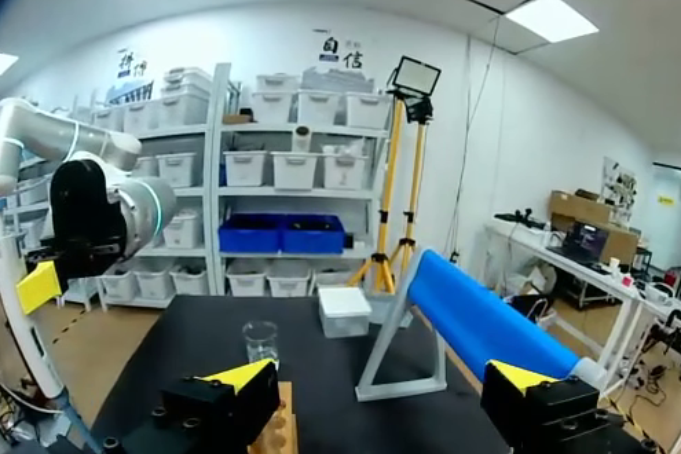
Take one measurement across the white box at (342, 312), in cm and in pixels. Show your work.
Real size ≈ 11.0 cm
Edge pixels: (319, 312), (370, 312)
Size in the image = 370 - 319 = 51 px
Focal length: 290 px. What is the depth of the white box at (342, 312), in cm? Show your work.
Distance from the camera = focal length * real size / size in the image = 290 * 11.0 / 51 = 62.5 cm
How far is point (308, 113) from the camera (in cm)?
165.7
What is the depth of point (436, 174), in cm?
248.9
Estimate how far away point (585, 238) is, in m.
1.721
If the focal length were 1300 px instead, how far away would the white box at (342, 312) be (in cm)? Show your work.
Distance from the camera = focal length * real size / size in the image = 1300 * 11.0 / 51 = 280.4 cm
